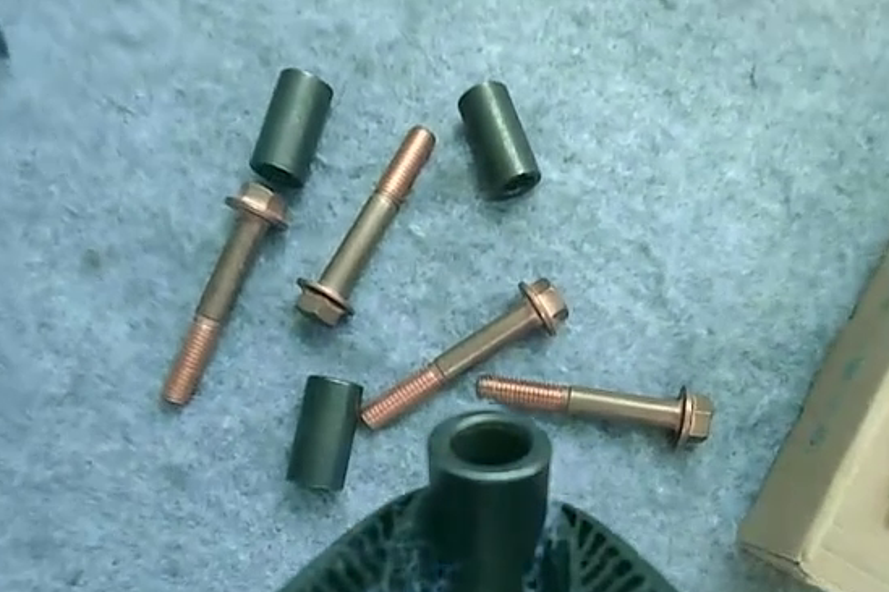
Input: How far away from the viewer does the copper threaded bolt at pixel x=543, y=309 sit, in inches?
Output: It's 9.0in away.
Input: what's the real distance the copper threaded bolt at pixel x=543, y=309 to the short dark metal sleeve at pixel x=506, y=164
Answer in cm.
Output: Best guess: 4.9cm.
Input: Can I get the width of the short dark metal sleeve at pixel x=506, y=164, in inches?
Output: Somewhere near 0.7in.
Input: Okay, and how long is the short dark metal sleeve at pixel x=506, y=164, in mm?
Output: 37mm.
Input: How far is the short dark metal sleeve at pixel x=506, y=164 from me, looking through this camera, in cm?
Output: Somewhere near 23.6cm.
